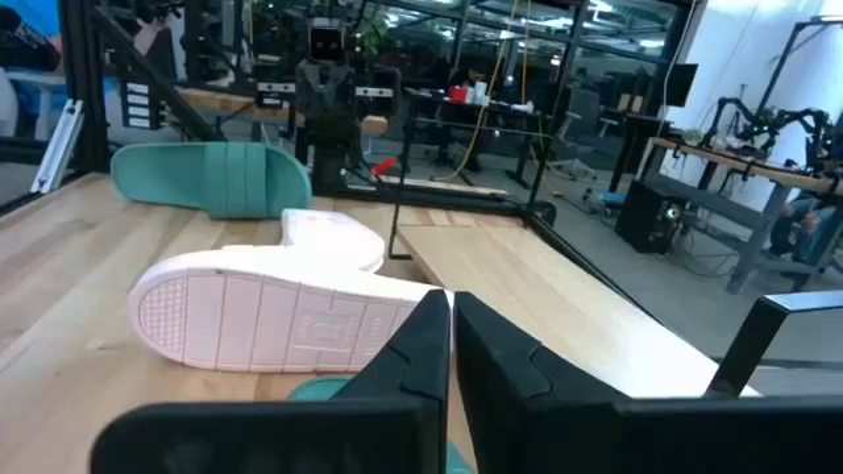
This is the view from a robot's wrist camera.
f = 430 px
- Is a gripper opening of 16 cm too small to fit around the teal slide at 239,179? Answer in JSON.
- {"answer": false}
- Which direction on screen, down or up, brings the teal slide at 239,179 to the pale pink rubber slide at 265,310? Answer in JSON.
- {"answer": "down"}
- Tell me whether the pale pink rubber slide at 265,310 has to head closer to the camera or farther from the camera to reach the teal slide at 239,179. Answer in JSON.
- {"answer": "farther"}
